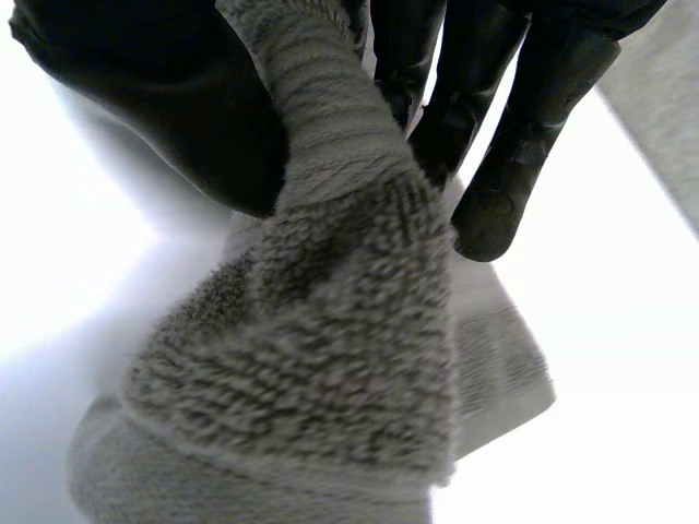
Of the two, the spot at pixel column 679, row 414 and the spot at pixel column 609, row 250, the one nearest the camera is the spot at pixel column 679, row 414.
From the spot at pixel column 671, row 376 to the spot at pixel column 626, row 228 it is 15.7 cm.
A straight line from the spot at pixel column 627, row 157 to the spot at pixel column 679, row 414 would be 32.6 cm long.
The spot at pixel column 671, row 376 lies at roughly 36.2 cm from the camera.
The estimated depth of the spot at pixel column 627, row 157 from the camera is 53.2 cm.
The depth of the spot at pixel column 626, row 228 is 44.6 cm.
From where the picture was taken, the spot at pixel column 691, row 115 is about 52.6 cm away.
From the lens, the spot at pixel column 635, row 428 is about 30.6 cm away.
